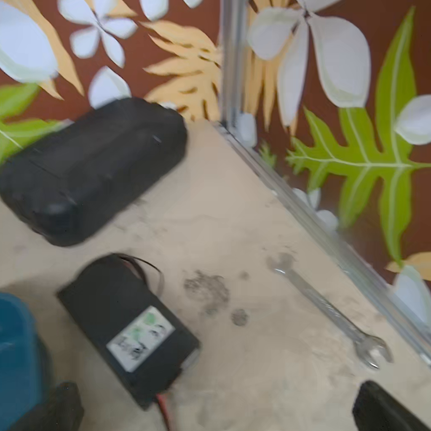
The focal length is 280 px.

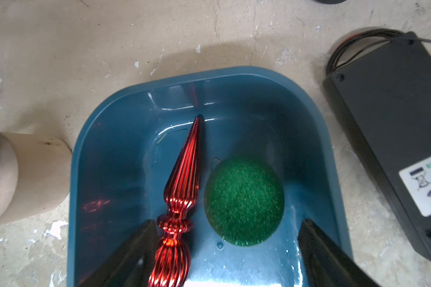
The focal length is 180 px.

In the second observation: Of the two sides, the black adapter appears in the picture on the right.
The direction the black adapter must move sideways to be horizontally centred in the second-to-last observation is right.
